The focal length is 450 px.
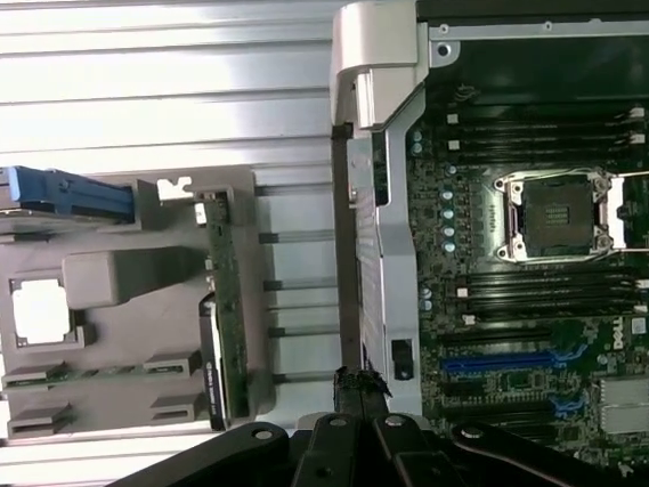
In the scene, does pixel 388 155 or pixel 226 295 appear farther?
pixel 226 295

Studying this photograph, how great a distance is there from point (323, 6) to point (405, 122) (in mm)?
207

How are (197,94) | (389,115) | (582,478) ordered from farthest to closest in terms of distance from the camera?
(197,94) > (389,115) > (582,478)

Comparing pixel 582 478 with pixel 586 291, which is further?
pixel 586 291

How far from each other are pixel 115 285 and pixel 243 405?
0.469 feet

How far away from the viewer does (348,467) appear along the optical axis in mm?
85

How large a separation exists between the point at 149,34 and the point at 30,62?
102mm

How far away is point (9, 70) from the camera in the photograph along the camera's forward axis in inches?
14.93

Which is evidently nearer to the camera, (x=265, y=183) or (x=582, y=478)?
(x=582, y=478)

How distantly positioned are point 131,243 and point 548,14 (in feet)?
1.075

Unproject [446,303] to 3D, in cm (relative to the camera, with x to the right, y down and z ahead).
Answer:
(9.8, 4.9, 35.8)

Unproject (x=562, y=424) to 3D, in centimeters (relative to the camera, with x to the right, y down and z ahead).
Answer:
(19.8, 15.1, 36.1)

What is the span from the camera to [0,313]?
37.2 cm

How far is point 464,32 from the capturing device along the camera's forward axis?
0.686 ft

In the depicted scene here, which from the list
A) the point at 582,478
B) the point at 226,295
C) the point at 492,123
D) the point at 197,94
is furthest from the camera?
the point at 197,94

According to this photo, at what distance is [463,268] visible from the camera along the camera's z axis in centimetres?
35.9

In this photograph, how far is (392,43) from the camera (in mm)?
208

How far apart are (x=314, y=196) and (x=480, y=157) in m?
0.138

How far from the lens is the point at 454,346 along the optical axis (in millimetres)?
358

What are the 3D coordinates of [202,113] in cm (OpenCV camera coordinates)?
(-10.1, -10.8, 37.7)

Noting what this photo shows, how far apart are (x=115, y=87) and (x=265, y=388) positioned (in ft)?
0.916

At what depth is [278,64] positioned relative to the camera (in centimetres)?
37.6

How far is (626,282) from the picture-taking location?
1.166 ft
